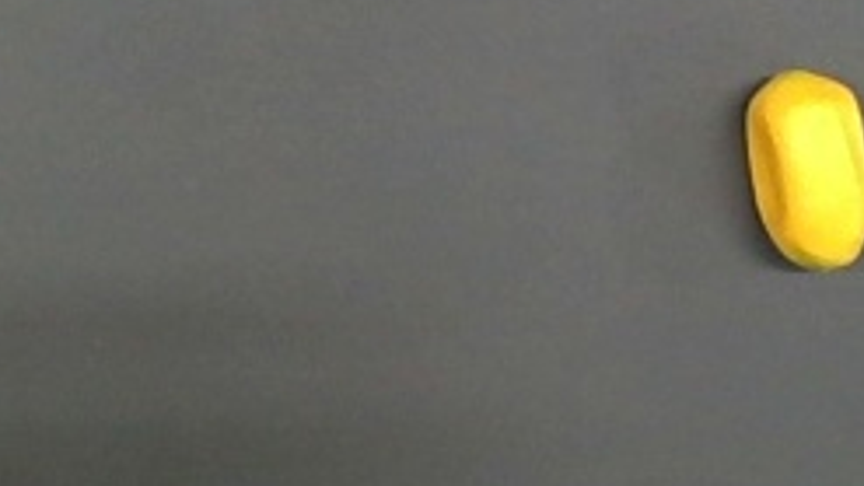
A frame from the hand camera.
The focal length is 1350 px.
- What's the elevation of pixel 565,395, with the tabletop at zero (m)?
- Its height is 0.000 m.
